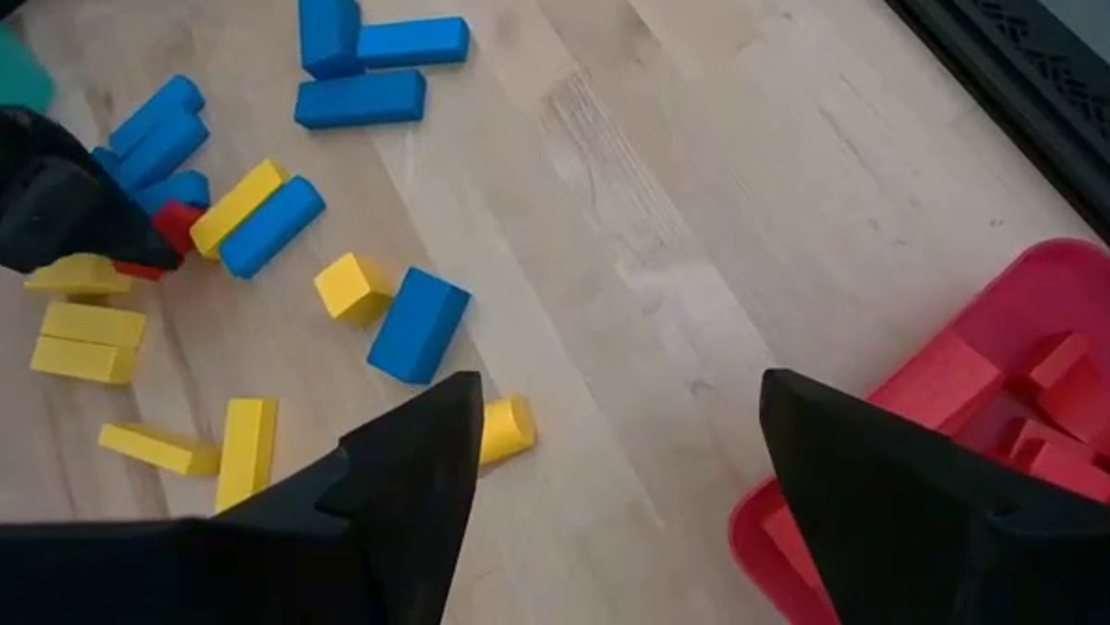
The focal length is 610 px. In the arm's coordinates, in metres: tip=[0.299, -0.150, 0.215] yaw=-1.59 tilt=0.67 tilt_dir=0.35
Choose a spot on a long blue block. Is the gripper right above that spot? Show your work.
Long blue block: at (375, 96)
Where the gripper would land: (703, 431)
Offset right in the picture ≈ -0.198 m
Offset up in the picture ≈ 0.214 m
Picture right, in the arm's axes = (cos(yaw), sin(yaw)) = (cos(-1.59), sin(-1.59)) = (-0.019, -1.000)
Picture up, in the arm's axes = (-sin(yaw), cos(yaw)) = (1.000, -0.019)
Move = offset right × picture right + offset up × picture up = -0.198 × (-0.019, -1.000) + 0.214 × (1.000, -0.019) = (0.218, 0.194) m
Goal = tip + move = (0.299, -0.150) + (0.218, 0.194) = (0.517, 0.044) m
Length of the move = √(0.218² + 0.194²) = 0.292 m
Lined up (within 0.02 m)? 0.292 ≥ 0.02, so no
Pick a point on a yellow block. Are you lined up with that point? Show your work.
Yellow block: at (263, 178)
Where the gripper would land: (703, 431)
Offset right in the picture ≈ -0.280 m
Offset up in the picture ≈ 0.166 m
Picture right, in the arm's axes = (cos(yaw), sin(yaw)) = (cos(-1.59), sin(-1.59)) = (-0.019, -1.000)
Picture up, in the arm's axes = (-sin(yaw), cos(yaw)) = (1.000, -0.019)
Move = offset right × picture right + offset up × picture up = -0.280 × (-0.019, -1.000) + 0.166 × (1.000, -0.019) = (0.171, 0.277) m
Goal = tip + move = (0.299, -0.150) + (0.171, 0.277) = (0.470, 0.127) m
Length of the move = √(0.171² + 0.277²) = 0.326 m
Lined up (within 0.02 m)? 0.326 ≥ 0.02, so no
